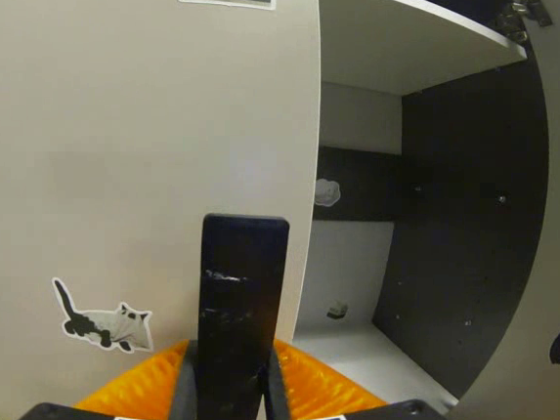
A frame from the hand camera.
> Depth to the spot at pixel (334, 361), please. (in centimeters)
19.0 cm
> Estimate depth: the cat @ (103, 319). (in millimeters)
127 mm
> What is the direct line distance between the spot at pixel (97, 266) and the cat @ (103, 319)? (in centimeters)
3.3 cm
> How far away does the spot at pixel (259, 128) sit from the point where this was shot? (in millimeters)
127 mm
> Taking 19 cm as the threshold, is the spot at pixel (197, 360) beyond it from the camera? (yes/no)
No
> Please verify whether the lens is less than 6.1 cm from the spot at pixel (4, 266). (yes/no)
No
